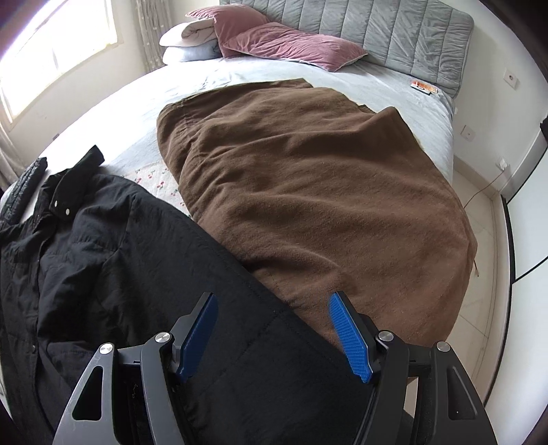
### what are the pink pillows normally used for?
resting your head on

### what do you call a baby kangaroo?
a joey

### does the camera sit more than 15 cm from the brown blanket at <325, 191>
yes

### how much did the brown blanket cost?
can't tell from a photo

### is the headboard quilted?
yes, the grey headboard has a quilted pattern.

